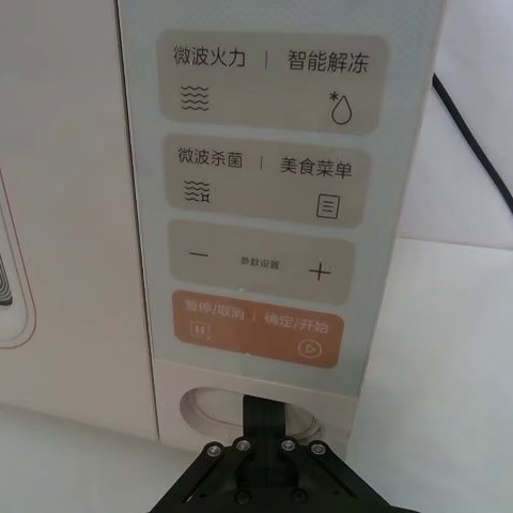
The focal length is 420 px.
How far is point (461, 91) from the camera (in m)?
0.353
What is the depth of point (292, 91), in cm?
10.7
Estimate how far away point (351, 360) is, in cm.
14.1
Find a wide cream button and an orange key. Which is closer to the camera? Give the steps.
Wide cream button: pixel (217, 409), depth ~ 18.0 cm
Orange key: pixel (257, 330), depth ~ 14.5 cm
Comparison: 14.5 < 18.0
Answer: orange key
